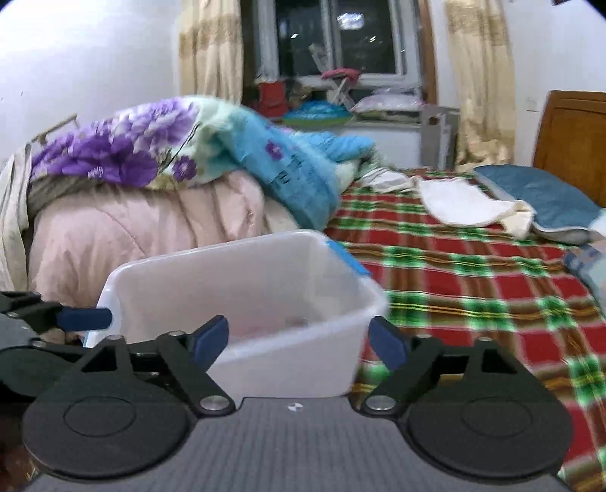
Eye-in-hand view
Operator: Distance of the purple flowered blanket near (125, 151) relative to the pink quilt near (133, 231)? Report lengths in inches. Digits only.
Robot: 4.9
Operator: Distance of the point at (162, 309) relative to the point at (379, 116)? Report lengths in inches. Digits only.
Robot: 76.2
Operator: Distance of the point at (372, 91) relative to the point at (183, 139)? Report lengths in inches. Digits only.
Robot: 81.9
Operator: Distance of the point at (453, 38) relative to the point at (311, 136)? Report lengths in inches. Digits only.
Robot: 51.0
